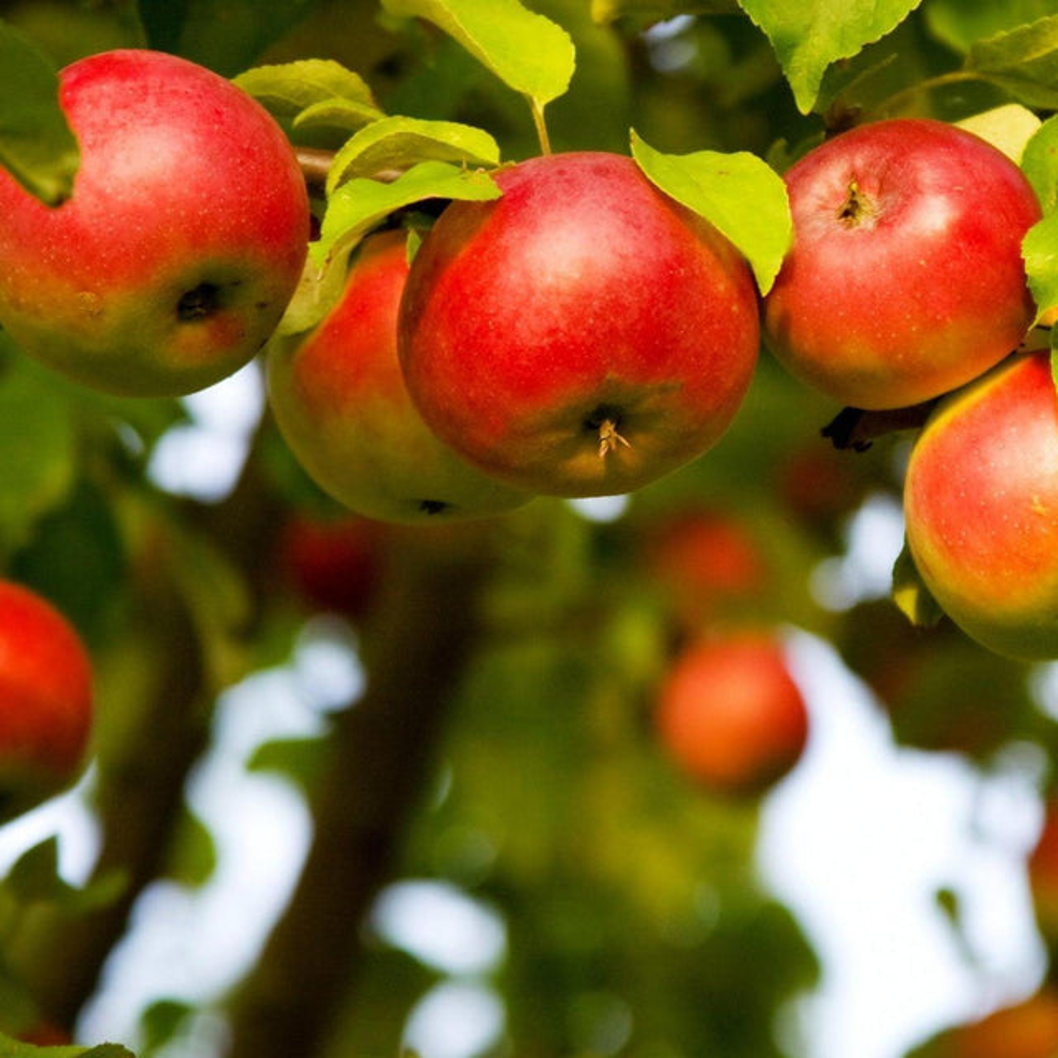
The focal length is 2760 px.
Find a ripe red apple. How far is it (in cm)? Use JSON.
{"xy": [579, 328], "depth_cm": 57.0}
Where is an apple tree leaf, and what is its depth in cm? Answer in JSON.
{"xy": [361, 220], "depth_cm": 57.6}
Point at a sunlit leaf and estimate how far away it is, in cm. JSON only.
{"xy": [410, 147], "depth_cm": 59.1}
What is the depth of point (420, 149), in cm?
59.2
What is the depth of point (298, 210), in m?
0.59
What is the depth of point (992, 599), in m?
0.59
